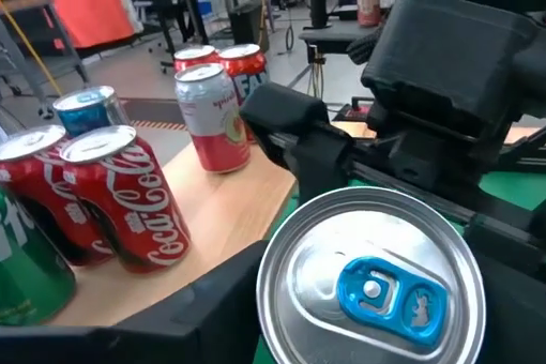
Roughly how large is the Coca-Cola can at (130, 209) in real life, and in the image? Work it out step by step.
Physical span ≈ 12.7 cm
Endpoints: (92, 132), (160, 269)
Span in pixels = sqrt((160 - 92)^2 + (269 - 132)^2) = 153 px
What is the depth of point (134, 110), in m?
3.232
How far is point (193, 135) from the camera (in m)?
0.410
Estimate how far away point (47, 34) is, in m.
3.500
